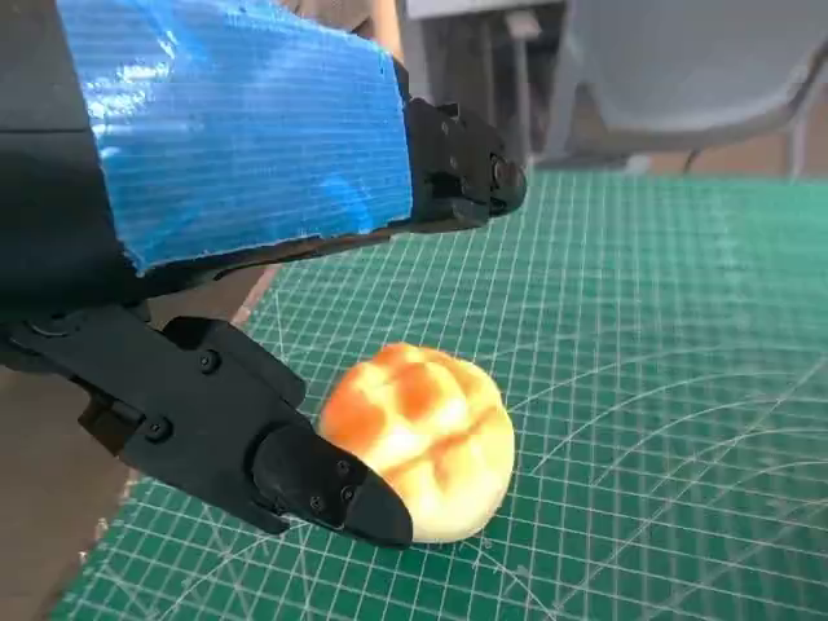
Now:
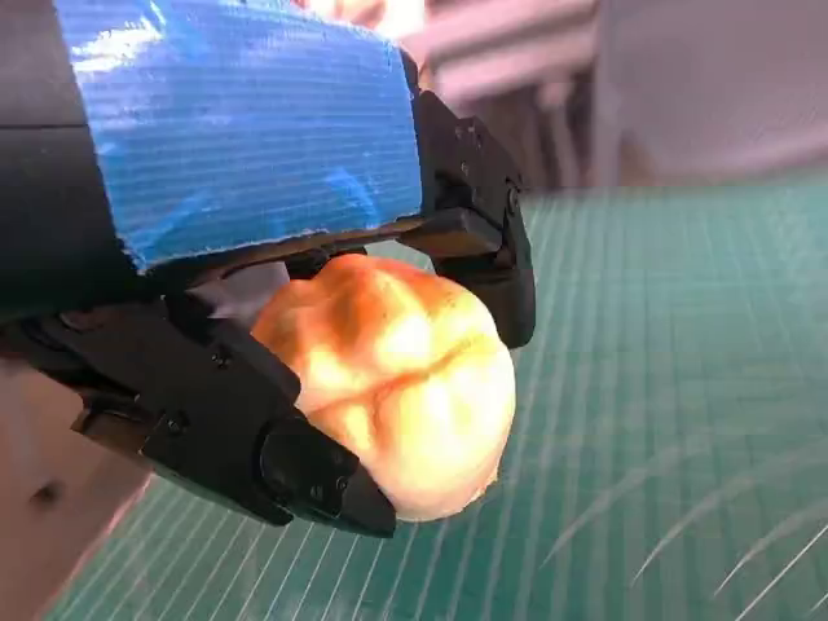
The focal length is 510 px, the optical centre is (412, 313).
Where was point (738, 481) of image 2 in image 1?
[663, 432]
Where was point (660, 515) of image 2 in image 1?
[609, 454]
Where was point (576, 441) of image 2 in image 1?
[551, 396]
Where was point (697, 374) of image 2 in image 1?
[642, 349]
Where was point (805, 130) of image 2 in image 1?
[738, 104]
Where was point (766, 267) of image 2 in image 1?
[699, 263]
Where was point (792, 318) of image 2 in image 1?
[713, 310]
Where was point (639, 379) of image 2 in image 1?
[599, 350]
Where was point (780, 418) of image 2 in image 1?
[696, 388]
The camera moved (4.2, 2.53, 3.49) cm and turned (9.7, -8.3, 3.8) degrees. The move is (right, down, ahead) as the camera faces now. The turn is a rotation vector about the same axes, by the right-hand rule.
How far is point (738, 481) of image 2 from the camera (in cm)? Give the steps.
Same point in image 1: (663, 432)
Lens distortion: small
Corrected for the turn = (663, 432) rotated by (-9.7, 8.3, -3.8) degrees = (793, 521)
Parallax in x = 793 - 738 = 55 px
Pixels from centre = 793 - 412 = 381 px
Depth = (focal length * move right - pixels from centre * move ahead) / parallax = (510 * 4.2 - 381 * 3.49) / 55 = (2142 - 1329.69) / 55 = 812.31 / 55 = 14.8 cm
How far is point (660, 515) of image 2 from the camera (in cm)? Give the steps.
Same point in image 1: (609, 454)
Lens distortion: small
Corrected for the turn = (609, 454) rotated by (-9.7, 8.3, -3.8) degrees = (730, 549)
Parallax in x = 730 - 660 = 70 px
Pixels from centre = 730 - 412 = 318 px
Depth = (focal length * move right - pixels from centre * move ahead) / parallax = (510 * 4.2 - 318 * 3.49) / 70 = (2142 - 1109.82) / 70 = 1032.18 / 70 = 14.7 cm
